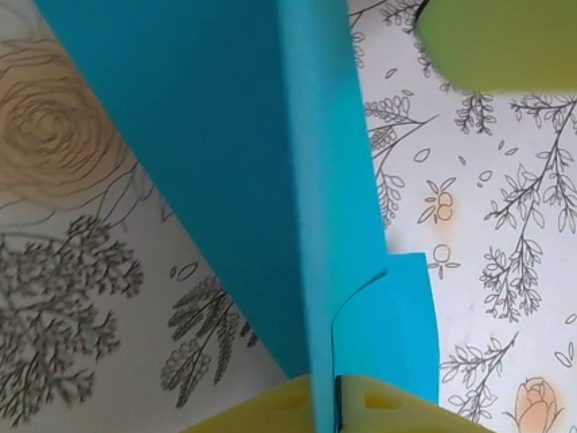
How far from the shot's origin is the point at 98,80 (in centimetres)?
12.9

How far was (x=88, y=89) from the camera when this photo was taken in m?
0.136

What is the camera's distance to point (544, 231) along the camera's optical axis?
0.553 ft

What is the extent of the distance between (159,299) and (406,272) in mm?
69

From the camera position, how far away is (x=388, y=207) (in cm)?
15.4

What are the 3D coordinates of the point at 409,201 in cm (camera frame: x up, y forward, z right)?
(0.5, 15.6, 3.7)

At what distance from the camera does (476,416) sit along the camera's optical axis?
0.502ft

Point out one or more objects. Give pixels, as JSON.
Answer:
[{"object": "sheet", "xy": [226, 114]}]

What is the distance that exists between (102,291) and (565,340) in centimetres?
14.1

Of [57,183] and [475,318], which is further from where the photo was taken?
[475,318]

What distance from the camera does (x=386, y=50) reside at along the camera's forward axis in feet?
0.529

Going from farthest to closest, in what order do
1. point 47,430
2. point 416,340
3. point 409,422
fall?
1. point 416,340
2. point 47,430
3. point 409,422

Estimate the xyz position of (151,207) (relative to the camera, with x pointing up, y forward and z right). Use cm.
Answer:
(0.2, 13.6, -3.5)

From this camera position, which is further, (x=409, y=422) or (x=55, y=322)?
(x=55, y=322)

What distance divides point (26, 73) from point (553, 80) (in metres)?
0.120

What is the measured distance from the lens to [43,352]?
0.412ft

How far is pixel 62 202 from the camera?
13.1cm

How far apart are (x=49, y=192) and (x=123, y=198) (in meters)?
0.017
